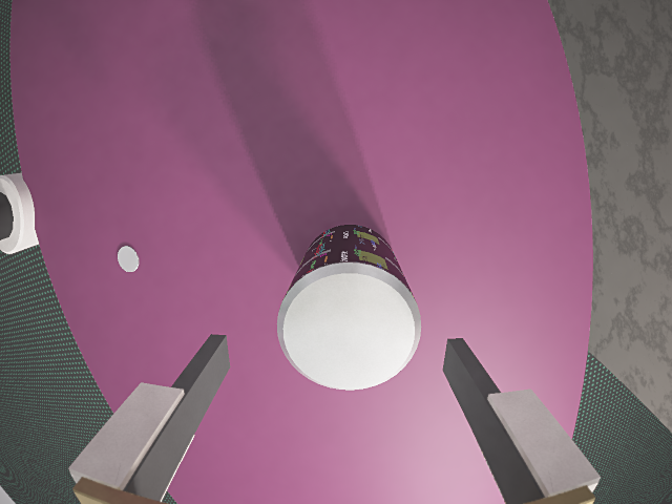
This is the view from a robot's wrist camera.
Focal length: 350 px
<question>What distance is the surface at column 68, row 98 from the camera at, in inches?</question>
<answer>Its depth is about 9.6 inches.</answer>
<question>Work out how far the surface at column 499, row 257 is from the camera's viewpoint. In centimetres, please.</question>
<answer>It's about 26.7 centimetres away.</answer>
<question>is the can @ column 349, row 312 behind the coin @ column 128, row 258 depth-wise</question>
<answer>No.</answer>
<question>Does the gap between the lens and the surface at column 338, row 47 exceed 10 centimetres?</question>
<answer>Yes.</answer>
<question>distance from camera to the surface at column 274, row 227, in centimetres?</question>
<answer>That's 26.8 centimetres.</answer>
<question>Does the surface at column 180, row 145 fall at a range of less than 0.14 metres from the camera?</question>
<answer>No.</answer>
